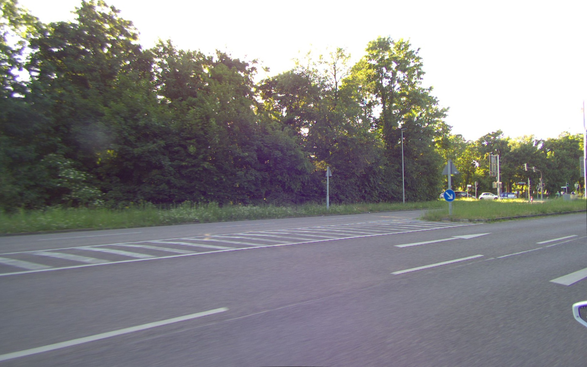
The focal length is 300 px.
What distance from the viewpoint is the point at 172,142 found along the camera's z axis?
21.4 metres

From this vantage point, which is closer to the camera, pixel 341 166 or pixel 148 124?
pixel 148 124

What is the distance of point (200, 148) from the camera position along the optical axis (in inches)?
854

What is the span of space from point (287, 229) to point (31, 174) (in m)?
16.9

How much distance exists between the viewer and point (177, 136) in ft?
71.6

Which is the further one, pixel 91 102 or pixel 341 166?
pixel 341 166

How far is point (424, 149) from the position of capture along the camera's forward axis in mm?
40553

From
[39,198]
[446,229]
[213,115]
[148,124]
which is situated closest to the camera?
[446,229]

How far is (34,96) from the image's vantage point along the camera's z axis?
61.2 feet

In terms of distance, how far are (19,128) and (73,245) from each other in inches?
618

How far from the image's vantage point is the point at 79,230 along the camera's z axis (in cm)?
1300

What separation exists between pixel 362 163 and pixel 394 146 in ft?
50.6

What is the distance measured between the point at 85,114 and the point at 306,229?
1947 centimetres

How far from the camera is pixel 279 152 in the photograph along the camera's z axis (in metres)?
24.2

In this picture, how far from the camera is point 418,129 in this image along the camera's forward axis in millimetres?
36150

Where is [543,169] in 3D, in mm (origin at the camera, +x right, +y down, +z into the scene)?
(63748, -3893, 77494)

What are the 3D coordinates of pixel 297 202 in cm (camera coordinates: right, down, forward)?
(20, 142, 2735)

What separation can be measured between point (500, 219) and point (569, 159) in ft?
299

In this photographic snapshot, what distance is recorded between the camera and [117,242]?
26.9 ft

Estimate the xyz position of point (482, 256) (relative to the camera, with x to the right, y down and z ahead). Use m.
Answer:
(4.07, 1.48, 6.55)

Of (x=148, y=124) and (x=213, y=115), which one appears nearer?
(x=148, y=124)

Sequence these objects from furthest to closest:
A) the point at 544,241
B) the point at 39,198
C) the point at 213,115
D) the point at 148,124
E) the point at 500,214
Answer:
the point at 213,115 > the point at 148,124 > the point at 39,198 > the point at 500,214 > the point at 544,241

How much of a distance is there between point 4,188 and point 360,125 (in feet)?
88.9
